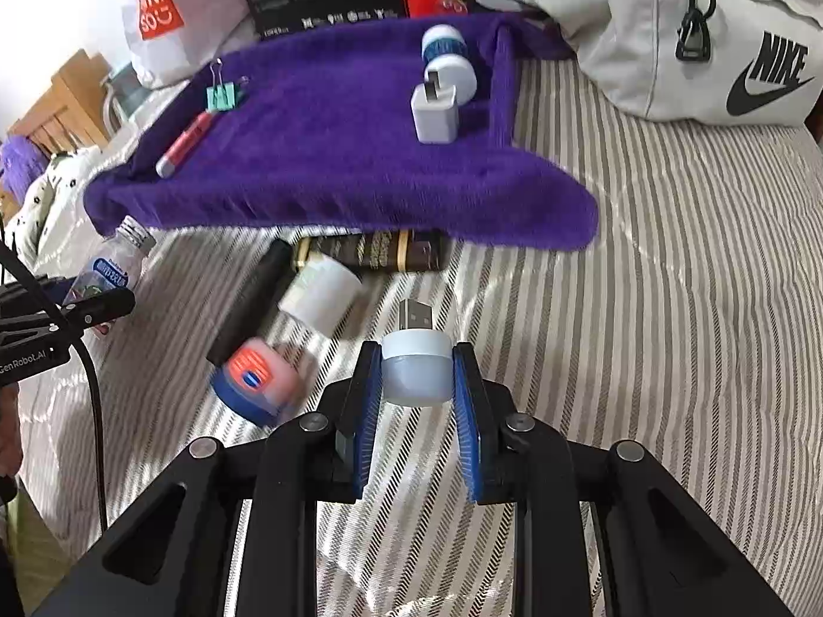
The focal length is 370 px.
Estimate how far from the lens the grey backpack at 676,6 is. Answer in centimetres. 13.8 cm
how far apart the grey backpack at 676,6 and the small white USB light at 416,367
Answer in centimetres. 24.8 cm
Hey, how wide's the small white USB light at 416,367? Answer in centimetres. 2.2 cm
